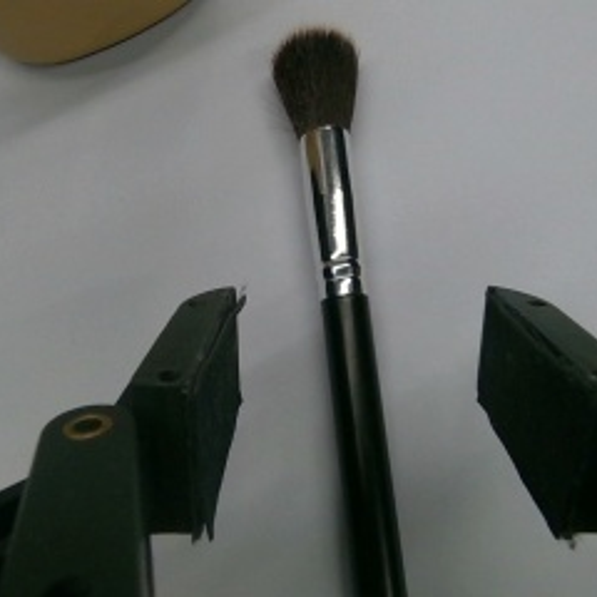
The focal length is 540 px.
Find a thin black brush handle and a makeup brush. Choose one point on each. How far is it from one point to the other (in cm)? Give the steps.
Thin black brush handle: pixel (344, 312), depth ≈ 12.9 cm
Makeup brush: pixel (317, 58), depth ≈ 14.7 cm
Gap across the image ≈ 6.9 cm
Depth gap = 14.7 - 12.9 = 1.8 cm
Total distance = √(gap across the image² + depth gap²) = √(6.9² + 1.8²) = 7.1 cm
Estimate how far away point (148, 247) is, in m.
0.14
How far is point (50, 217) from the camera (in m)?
0.15
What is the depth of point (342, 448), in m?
0.12
